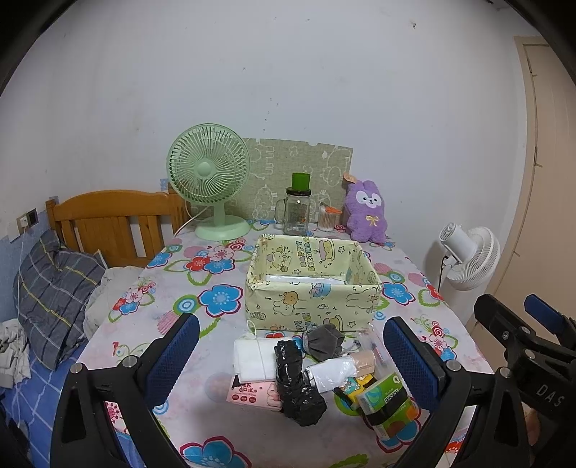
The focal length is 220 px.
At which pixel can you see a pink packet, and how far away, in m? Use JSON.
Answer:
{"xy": [252, 392], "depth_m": 0.228}

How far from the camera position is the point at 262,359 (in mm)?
256

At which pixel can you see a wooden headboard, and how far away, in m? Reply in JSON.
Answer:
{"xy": [108, 220], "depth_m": 0.704}

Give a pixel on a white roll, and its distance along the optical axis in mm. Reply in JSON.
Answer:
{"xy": [333, 371], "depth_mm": 234}

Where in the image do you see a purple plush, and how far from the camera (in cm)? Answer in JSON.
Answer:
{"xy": [365, 212], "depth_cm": 65.5}

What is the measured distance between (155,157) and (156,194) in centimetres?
14.0

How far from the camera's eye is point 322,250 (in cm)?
42.9

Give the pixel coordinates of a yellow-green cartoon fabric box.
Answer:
[312, 282]

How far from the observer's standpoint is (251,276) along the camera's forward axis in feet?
0.98

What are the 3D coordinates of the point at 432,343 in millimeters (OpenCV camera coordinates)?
(251, 163, 310)

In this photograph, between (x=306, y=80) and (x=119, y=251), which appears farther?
(x=119, y=251)

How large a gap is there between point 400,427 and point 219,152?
599 mm

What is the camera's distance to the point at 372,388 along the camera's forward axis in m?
0.20

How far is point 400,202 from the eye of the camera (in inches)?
30.33

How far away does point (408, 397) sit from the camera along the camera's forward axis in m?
0.20

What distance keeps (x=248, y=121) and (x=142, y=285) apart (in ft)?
1.88

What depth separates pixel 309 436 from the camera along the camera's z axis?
0.19m

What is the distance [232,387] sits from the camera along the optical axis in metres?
0.24

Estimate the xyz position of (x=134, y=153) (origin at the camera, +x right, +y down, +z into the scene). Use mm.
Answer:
(-591, -372, 622)

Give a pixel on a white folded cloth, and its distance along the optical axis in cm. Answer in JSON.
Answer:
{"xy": [252, 360], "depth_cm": 25.3}

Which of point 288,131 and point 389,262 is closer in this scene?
point 389,262

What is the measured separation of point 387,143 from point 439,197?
0.33 meters

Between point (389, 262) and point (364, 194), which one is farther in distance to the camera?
point (364, 194)
